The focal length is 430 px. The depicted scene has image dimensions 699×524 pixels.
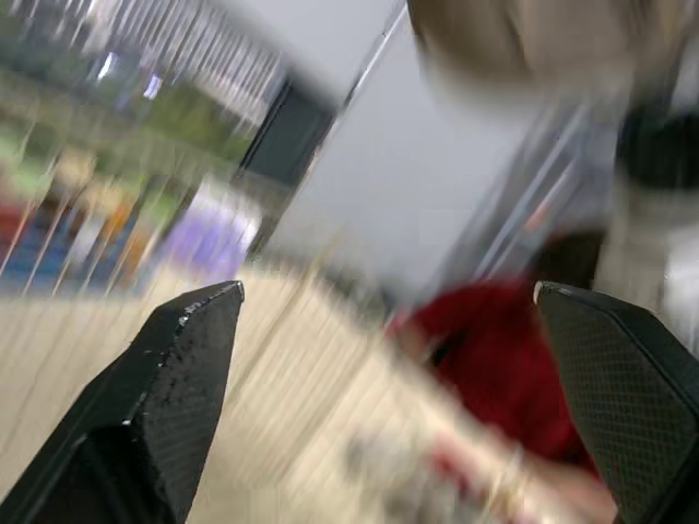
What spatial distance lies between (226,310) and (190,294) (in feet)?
0.035

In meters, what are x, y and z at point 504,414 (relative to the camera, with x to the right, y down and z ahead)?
(0.306, 0.305, 0.857)

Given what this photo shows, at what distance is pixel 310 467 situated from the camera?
1.317 ft

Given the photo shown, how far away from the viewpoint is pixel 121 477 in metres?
0.060

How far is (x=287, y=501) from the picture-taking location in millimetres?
350

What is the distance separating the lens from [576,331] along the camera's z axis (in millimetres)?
86

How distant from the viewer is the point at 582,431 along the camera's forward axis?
3.36 inches

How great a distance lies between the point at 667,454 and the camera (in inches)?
2.43

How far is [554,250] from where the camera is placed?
31.57 inches

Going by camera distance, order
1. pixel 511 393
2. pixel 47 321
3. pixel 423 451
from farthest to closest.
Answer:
pixel 511 393 → pixel 423 451 → pixel 47 321

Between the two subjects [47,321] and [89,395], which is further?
[47,321]

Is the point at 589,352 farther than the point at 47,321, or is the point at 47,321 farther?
the point at 47,321

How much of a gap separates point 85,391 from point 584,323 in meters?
0.087

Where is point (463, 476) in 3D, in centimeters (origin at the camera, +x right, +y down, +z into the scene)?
(12.1, 23.2, 46.3)

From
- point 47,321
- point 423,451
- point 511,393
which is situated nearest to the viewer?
point 47,321

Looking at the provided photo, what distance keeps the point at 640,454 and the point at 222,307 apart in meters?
0.079

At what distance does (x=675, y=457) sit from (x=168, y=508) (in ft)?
0.245

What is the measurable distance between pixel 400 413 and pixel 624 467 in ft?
1.836

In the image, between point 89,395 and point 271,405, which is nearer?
point 89,395

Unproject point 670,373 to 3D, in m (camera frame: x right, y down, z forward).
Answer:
(0.046, 0.016, 0.061)

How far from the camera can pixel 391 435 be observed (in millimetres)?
536

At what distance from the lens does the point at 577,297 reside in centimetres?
8.6

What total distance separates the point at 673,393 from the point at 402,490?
16.24 inches
